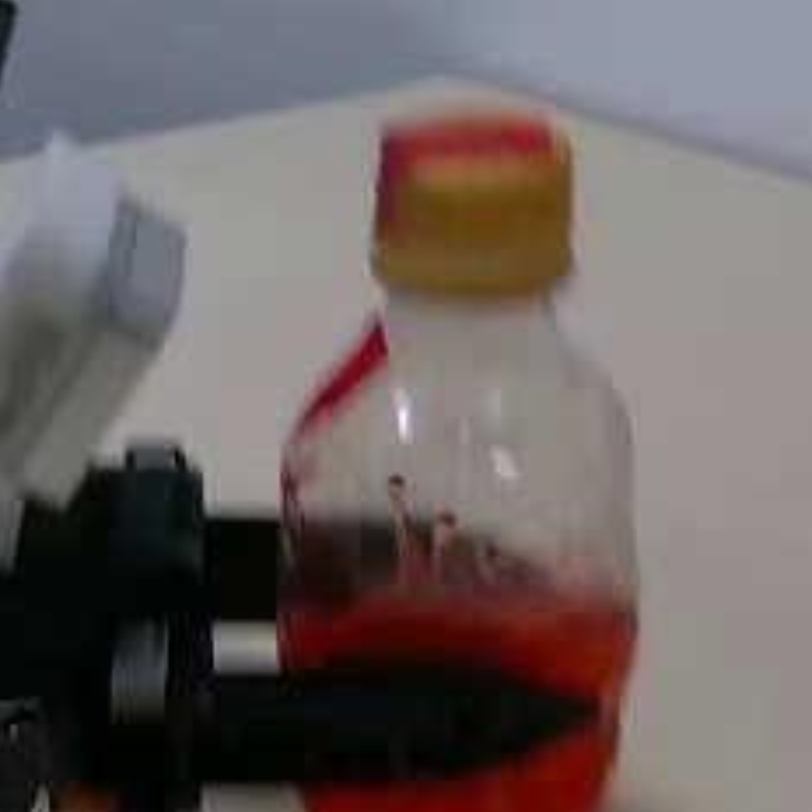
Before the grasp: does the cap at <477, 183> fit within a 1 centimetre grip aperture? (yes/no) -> No
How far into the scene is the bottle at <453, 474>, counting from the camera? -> 22.3 centimetres
